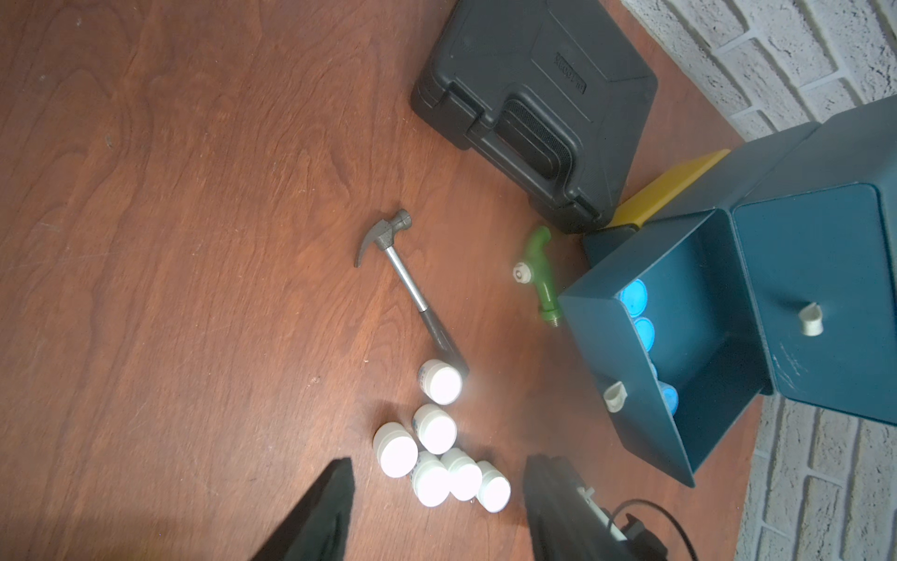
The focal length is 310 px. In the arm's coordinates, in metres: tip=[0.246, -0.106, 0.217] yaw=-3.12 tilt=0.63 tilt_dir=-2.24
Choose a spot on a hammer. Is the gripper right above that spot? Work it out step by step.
Hammer: at (381, 234)
Where the gripper would land: (345, 347)
Gap right in the image ≈ 0.029 m
Gap up in the image ≈ 0.095 m
Image right, in the arm's axes = (cos(yaw), sin(yaw)) = (cos(-3.12), sin(-3.12)) = (-1.000, -0.022)
Image up, in the arm's axes = (-sin(yaw), cos(yaw)) = (0.022, -1.000)
Move = gap right × image right + gap up × image up = 0.029 × (-1.000, -0.022) + 0.095 × (0.022, -1.000) = (-0.027, -0.096) m
New position = tip + move = (0.246, -0.106) + (-0.027, -0.096) = (0.219, -0.202) m
Length of the move = √((-0.027)² + (-0.096)²) = 0.100 m
Lined up (within 0.02 m)? 0.100 ≥ 0.02, so no
